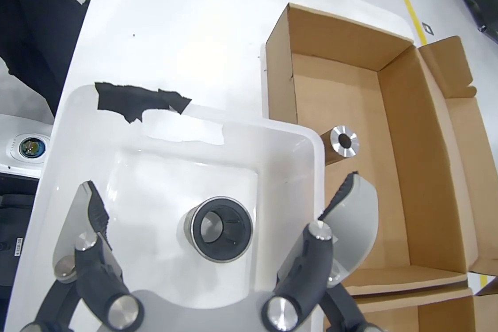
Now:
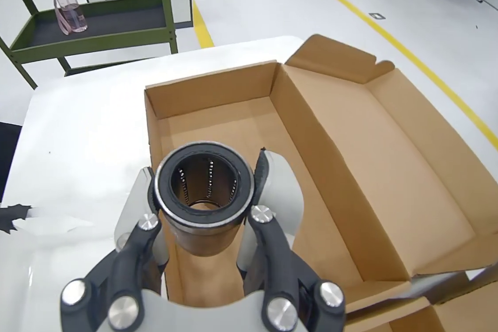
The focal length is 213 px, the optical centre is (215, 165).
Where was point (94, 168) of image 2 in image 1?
[190, 75]
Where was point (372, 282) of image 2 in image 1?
[420, 268]
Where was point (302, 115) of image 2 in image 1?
[418, 109]
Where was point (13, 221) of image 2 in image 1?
[151, 112]
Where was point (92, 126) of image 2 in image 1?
[189, 22]
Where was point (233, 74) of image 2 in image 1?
[372, 35]
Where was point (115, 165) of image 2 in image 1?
[215, 82]
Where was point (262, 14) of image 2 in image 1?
out of view
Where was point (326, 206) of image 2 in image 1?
[401, 197]
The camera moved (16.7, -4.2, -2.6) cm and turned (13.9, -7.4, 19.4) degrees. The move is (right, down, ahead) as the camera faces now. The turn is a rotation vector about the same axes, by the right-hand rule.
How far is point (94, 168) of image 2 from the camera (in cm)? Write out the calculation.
Same point in image 1: (190, 75)
Lens distortion: small
Without the rotation = (190, 75) rotated by (-13.9, 7.4, -19.4) degrees = (200, 139)
Disparity in x = 200 - 94 = 106 px
Pixels from centre = 200 - 215 = -15 px
Depth = (focal length * move right - pixels from centre * move ahead) / disparity = (213 * 16.7 - (-15) * (-2.6)) / 106 = (3557.1 - 39) / 106 = 3518.1 / 106 = 33.2 cm
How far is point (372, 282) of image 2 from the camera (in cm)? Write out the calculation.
Same point in image 1: (420, 268)
Lens distortion: too large to triangulate
Depth by eye ≈ 20.7 cm
